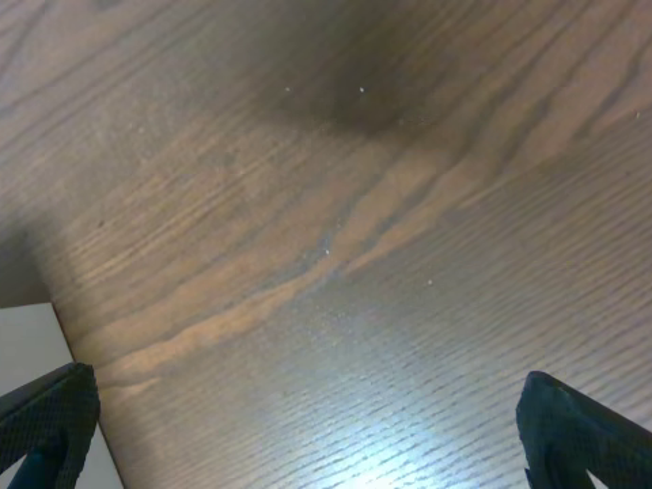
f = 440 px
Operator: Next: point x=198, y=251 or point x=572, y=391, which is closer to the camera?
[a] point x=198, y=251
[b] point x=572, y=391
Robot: b
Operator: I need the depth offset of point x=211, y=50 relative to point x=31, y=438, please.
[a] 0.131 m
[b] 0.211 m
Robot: b
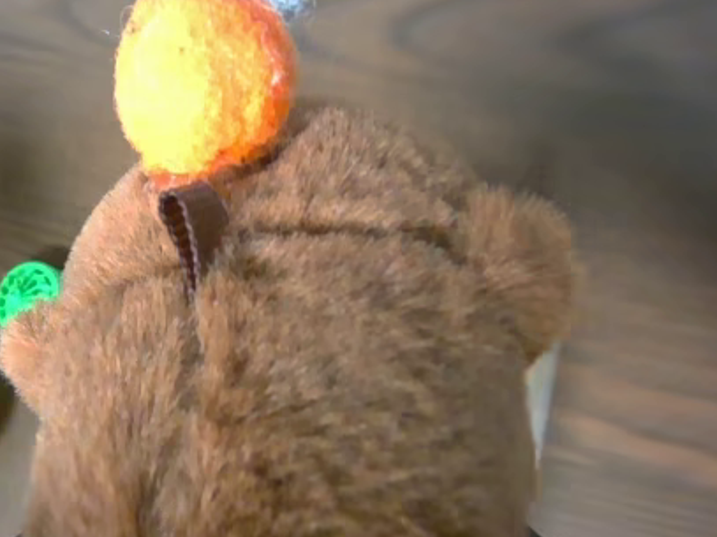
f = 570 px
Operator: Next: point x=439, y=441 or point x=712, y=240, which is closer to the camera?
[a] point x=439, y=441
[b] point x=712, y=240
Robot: a
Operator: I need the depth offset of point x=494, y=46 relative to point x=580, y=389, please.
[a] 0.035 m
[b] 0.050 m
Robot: b
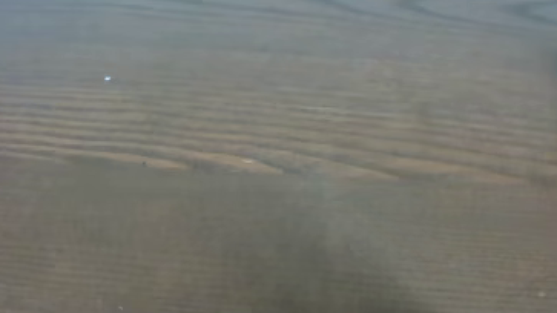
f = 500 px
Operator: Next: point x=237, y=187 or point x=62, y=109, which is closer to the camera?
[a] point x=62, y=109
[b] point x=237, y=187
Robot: b
